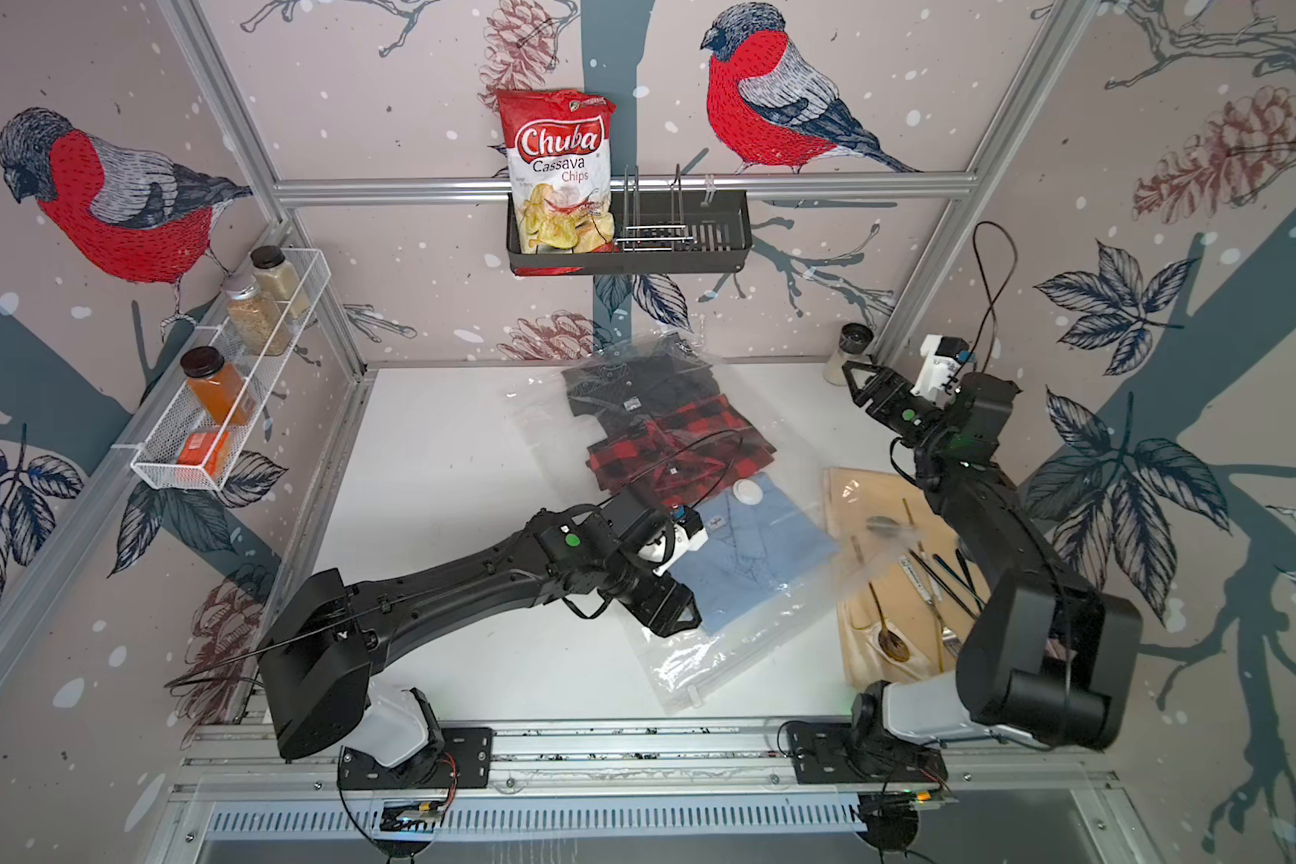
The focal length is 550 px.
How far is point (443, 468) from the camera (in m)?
1.072
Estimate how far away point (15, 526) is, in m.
0.549
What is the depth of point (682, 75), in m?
0.860
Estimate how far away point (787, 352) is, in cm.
127.8
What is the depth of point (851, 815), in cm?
70.6
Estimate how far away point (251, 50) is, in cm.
80.3
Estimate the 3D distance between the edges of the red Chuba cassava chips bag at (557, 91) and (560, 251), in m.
0.231
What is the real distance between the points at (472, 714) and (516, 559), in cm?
40.7
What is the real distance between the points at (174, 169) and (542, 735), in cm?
94.5
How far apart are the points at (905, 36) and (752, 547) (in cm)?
81.2
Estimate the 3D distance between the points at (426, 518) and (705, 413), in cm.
57.1
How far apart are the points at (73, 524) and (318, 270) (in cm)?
50.2
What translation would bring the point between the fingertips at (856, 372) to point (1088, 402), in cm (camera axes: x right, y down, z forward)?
27.9, 4.7, -8.6
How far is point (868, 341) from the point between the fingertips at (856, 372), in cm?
32.1
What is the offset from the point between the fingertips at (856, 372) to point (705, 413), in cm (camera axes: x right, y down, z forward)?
-17.8, 6.5, 25.9
